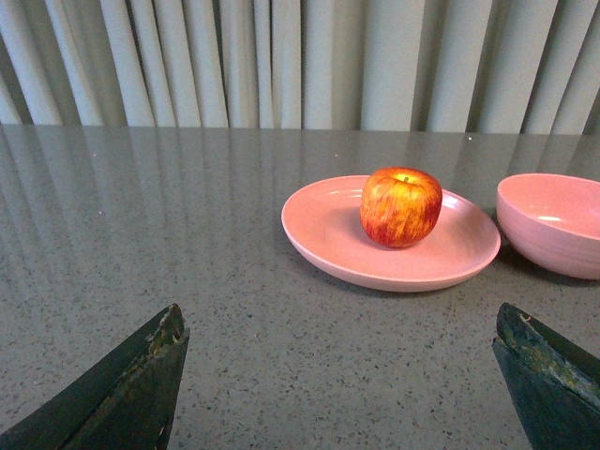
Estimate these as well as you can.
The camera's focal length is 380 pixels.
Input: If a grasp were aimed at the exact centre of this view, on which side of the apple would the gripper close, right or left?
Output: Left.
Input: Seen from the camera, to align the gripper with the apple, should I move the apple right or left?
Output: Left.
